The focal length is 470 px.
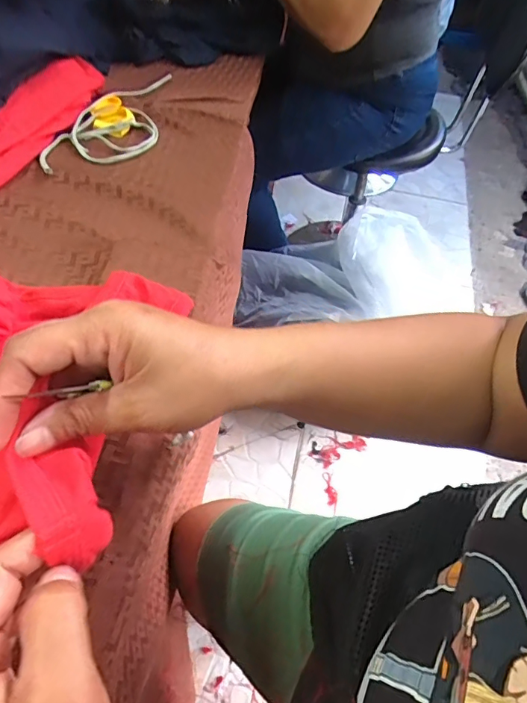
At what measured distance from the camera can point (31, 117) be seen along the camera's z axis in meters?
0.584

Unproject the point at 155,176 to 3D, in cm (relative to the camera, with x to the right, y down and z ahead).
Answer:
(-13.2, -21.4, 57.0)

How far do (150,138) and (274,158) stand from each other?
54.7 cm

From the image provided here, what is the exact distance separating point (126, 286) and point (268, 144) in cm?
82.4

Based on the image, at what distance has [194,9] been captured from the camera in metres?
0.919

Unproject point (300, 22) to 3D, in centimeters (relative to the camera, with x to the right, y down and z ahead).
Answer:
(6.6, -58.5, 82.7)

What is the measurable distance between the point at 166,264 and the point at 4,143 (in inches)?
11.14

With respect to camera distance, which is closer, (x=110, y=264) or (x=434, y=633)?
(x=434, y=633)

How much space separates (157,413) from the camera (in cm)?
20.7

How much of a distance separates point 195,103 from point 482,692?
743 mm

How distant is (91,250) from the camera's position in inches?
18.81

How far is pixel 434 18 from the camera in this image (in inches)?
36.51

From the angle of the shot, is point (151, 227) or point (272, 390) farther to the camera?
point (151, 227)

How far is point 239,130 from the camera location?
66.2 centimetres

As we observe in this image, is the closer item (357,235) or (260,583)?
(260,583)

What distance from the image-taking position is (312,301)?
0.995m

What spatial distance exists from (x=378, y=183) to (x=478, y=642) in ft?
6.343

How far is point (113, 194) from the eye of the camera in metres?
0.540

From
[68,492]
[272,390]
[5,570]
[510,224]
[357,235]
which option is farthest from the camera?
[510,224]

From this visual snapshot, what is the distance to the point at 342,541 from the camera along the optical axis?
1.216 feet

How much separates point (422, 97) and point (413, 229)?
0.306 m

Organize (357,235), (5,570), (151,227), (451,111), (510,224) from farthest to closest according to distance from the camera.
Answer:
(451,111) → (510,224) → (357,235) → (151,227) → (5,570)

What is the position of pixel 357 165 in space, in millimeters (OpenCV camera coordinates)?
(214, -425, 1063)
